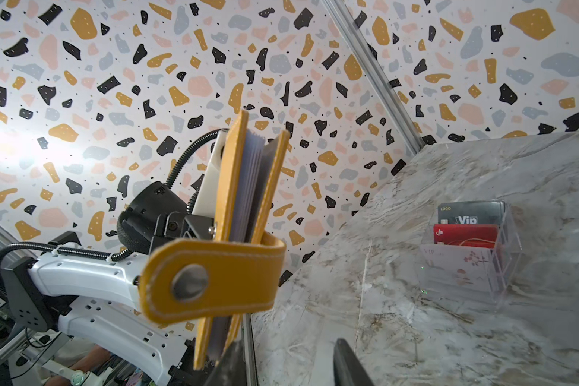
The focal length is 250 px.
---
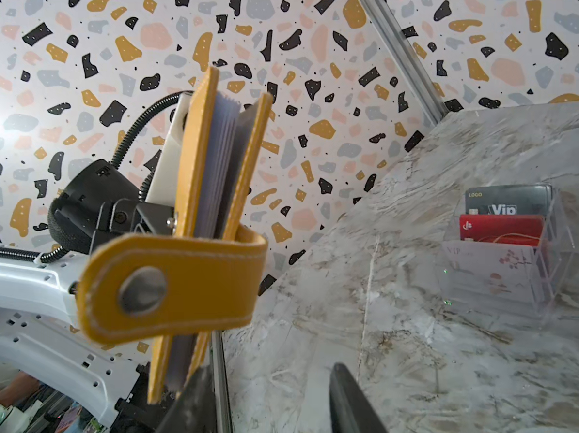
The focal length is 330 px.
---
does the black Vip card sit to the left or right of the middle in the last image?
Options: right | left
right
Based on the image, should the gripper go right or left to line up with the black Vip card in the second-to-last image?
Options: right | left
right
